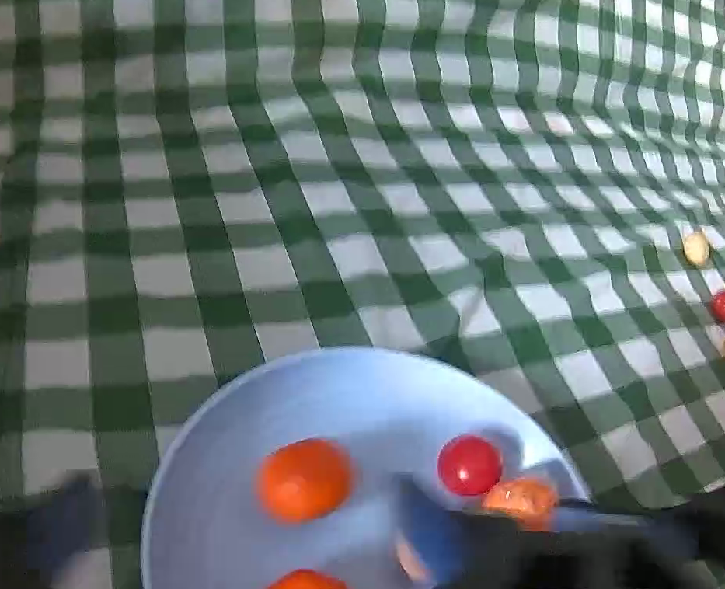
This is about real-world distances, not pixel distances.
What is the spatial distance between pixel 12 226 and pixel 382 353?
0.757 feet

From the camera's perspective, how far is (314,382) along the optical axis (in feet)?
0.84

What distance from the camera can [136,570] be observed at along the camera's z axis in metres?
0.18

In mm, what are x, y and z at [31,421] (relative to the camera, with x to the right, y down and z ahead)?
(-143, 55, 217)

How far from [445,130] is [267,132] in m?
0.17

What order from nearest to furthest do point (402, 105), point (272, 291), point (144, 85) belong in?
1. point (272, 291)
2. point (144, 85)
3. point (402, 105)

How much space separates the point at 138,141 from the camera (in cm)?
39.3

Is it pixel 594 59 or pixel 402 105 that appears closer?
pixel 402 105

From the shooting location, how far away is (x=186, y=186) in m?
0.37

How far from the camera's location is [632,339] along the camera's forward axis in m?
0.36

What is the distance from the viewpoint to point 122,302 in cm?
28.2

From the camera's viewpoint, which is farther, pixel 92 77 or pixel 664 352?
pixel 92 77

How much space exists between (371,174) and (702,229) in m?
0.36

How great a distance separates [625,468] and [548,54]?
17.45 inches

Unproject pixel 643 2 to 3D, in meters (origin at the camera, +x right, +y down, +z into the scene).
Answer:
(0.355, -0.349, 0.573)

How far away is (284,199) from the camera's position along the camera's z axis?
37.5cm

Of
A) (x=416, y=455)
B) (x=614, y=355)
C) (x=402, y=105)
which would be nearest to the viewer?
(x=416, y=455)

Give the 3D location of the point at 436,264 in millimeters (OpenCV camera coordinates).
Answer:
(47, -19, 367)

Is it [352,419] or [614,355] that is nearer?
[352,419]

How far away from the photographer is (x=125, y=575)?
0.598 feet

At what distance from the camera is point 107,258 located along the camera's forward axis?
301mm

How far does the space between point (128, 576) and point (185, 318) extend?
5.50 inches

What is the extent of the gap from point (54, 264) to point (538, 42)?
0.51m
